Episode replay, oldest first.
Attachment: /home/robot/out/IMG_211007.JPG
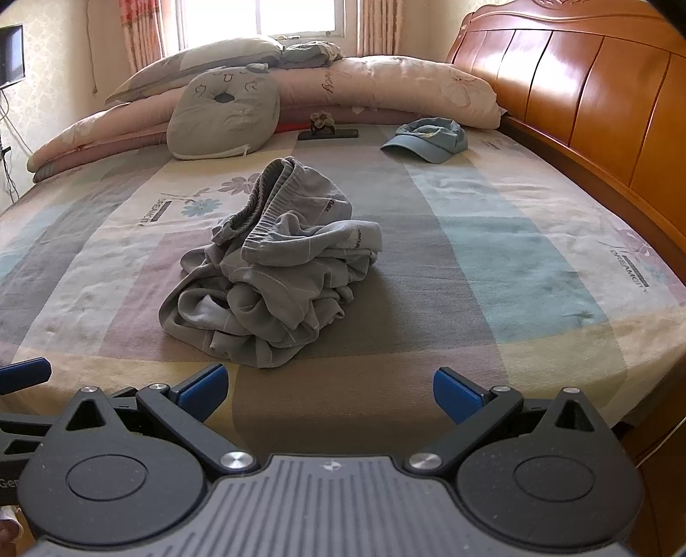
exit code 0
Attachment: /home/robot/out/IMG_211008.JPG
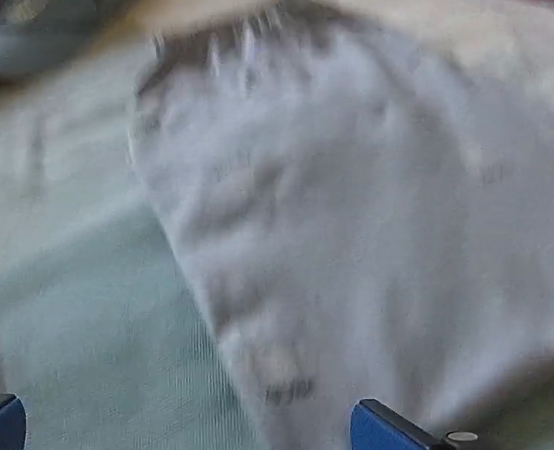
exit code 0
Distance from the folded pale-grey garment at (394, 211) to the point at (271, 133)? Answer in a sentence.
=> It's about 0.078 m.
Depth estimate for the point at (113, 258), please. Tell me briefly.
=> 0.233 m, roughly.
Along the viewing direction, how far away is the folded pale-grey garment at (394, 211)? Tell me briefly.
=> 0.210 m from the camera.
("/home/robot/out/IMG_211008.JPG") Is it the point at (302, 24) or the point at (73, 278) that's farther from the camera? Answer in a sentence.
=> The farther one is the point at (302, 24).
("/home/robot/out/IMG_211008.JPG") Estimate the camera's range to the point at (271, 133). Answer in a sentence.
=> It's 0.259 m away.
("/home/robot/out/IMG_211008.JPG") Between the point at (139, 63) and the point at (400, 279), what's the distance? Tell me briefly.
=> 0.309 m or so.
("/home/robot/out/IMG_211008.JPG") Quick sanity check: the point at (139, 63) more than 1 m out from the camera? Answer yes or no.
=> No.
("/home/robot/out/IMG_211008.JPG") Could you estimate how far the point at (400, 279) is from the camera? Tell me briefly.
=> Somewhere near 0.186 m.
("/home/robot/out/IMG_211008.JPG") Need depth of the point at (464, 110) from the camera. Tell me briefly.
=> Depth: 0.255 m.
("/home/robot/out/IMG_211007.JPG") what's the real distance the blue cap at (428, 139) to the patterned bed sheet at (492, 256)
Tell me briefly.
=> Best guess: 0.419 m.
